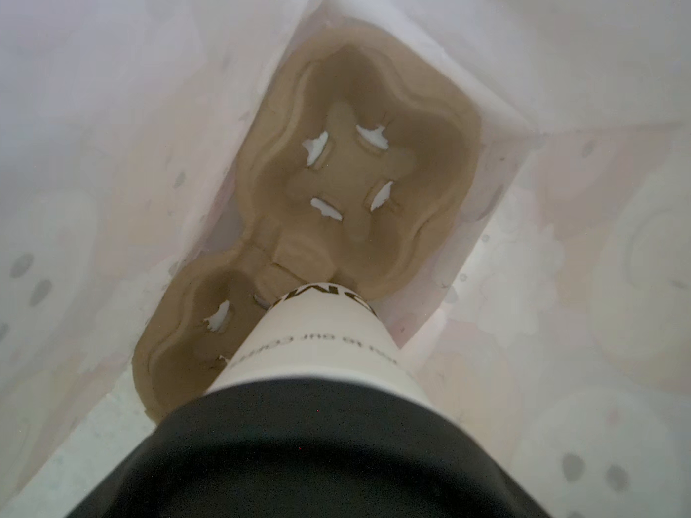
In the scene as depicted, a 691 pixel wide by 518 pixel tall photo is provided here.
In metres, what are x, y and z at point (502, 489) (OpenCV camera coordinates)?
(0.025, 0.035, 0.057)

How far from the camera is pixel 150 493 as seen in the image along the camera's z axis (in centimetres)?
5.1

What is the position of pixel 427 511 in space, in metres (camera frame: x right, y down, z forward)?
(0.011, 0.034, 0.049)

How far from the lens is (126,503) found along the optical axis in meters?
0.050

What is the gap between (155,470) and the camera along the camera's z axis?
0.164ft

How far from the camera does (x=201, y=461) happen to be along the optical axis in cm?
4.8

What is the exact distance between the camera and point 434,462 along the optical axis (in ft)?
0.167

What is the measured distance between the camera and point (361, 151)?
160 millimetres

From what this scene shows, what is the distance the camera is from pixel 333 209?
0.545 feet

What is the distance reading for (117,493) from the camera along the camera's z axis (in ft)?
0.164

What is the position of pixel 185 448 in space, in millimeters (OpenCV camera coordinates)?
(-25, 27, 49)

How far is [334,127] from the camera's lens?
157 mm
